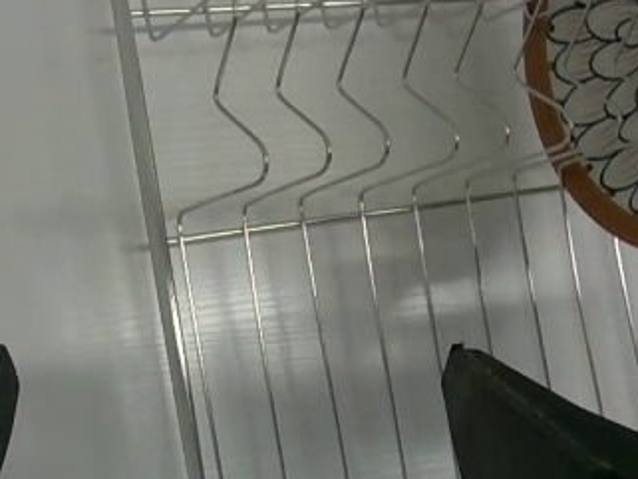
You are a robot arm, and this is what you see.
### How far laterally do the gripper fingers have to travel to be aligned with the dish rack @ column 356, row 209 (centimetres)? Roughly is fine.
About 6 centimetres right.

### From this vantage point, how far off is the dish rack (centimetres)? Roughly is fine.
Depth: 41 centimetres.

